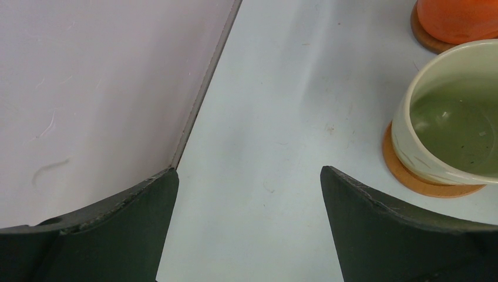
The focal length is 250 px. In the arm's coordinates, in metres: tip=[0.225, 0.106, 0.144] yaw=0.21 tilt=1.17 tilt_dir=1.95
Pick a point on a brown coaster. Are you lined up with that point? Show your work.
Brown coaster: at (427, 188)
Going straight down, the gripper lands at: (296, 190)
Offset right in the image ≈ 0.119 m
Offset up in the image ≈ -0.002 m
Image right, in the arm's axes = (cos(yaw), sin(yaw)) = (cos(0.21), sin(0.21)) = (0.978, 0.208)
Image up, in the arm's axes = (-sin(yaw), cos(yaw)) = (-0.208, 0.978)
Move = offset right × image right + offset up × image up = 0.119 × (0.978, 0.208) + (-0.002) × (-0.208, 0.978) = (0.117, 0.023) m
New position = tip + move = (0.225, 0.106) + (0.117, 0.023) = (0.342, 0.129) m
Length of the move = √(0.117² + 0.023²) = 0.119 m
Lined up (within 0.02 m)? 0.119 ≥ 0.02, so no
